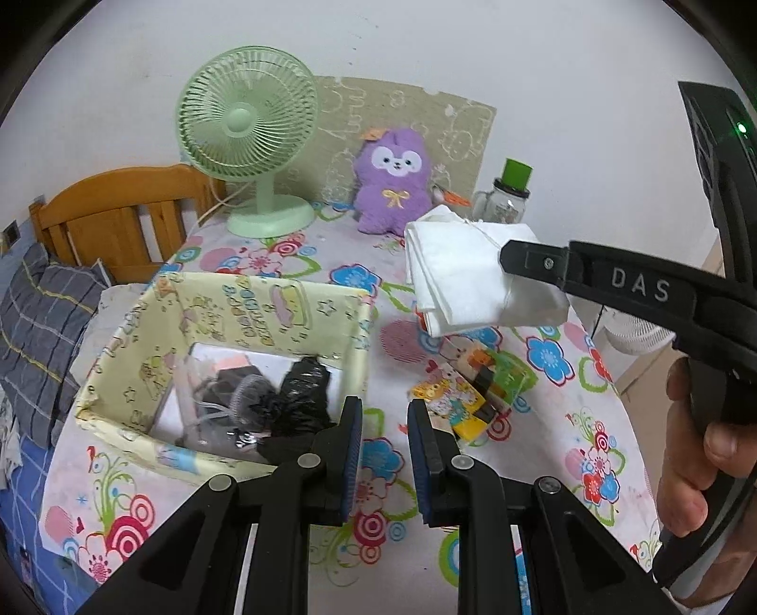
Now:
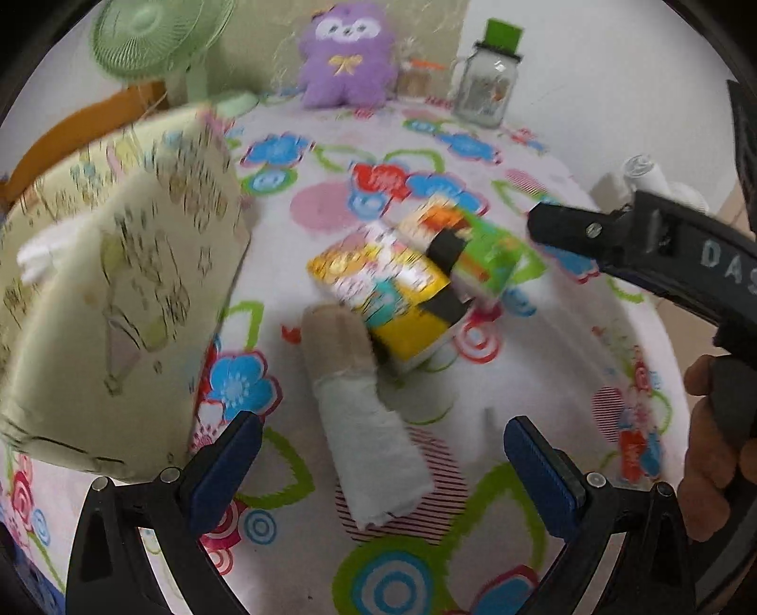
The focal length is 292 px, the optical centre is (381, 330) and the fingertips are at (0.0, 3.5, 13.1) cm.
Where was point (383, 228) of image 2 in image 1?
[450, 369]
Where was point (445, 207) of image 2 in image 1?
[481, 350]
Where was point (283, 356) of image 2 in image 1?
[401, 440]
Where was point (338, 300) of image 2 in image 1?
[433, 411]
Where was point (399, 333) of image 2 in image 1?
[464, 428]
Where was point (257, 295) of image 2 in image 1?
[378, 405]
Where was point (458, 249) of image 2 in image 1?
[490, 380]
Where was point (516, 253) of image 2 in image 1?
[521, 376]
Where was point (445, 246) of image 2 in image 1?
[483, 378]
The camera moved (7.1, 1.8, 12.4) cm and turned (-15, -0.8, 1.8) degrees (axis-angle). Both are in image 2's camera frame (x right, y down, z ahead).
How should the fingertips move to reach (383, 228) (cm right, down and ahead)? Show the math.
Same point in image 1: (450, 369)
Lens distortion: small
With the camera's turn undone = (450, 369) rotated by (15, 0.8, -1.8) degrees = (454, 290)
Shift in x = 454 - 383 = 71 px
Pixels from centre = 454 - 381 = 73 px
Depth = (focal length × move right - pixels from centre × move ahead) / shift = (292 × 7.1 - 73 × 12.4) / 71 = (2073.2 - 905.2) / 71 = 1168 / 71 = 16.5 cm
Right of the camera ≈ 0.2 cm
Down from the camera ≈ -6.0 cm
From the fingertips = (right, down, depth) - fingertips = (0.2, -6.0, 16.5) - (0.0, 3.5, 13.1) = (0.2, -9.5, 3.4) cm
Between the fingers? no
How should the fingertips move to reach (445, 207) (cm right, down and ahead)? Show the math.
Same point in image 1: (481, 350)
Lens distortion: too large to triangulate
Depth ≈ 16.9 cm
Right of the camera ≈ 4.1 cm
Down from the camera ≈ -7.8 cm
From the fingertips = (right, down, depth) - fingertips = (4.1, -7.8, 16.9) - (0.0, 3.5, 13.1) = (4.1, -11.3, 3.8) cm
Between the fingers? no
